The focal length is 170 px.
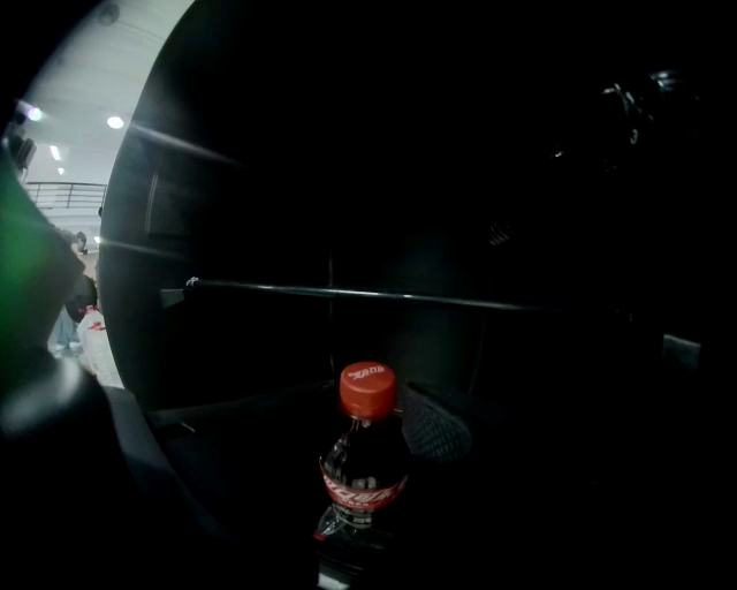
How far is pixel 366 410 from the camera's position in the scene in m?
0.087

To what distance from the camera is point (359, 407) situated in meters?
0.087

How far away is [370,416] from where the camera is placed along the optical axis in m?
0.087
